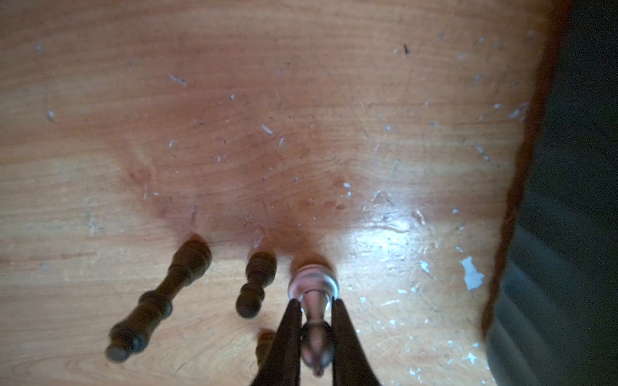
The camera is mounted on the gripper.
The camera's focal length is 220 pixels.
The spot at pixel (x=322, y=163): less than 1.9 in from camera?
No.

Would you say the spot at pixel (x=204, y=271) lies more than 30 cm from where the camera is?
No.

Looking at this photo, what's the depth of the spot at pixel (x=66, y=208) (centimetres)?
It's 10.9 cm away.

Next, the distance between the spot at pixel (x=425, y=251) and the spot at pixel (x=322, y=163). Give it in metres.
They're about 0.066 m apart.

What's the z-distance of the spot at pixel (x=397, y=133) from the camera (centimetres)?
I'd say 9.1 cm.

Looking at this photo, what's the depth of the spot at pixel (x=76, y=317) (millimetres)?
I'd say 133 mm.

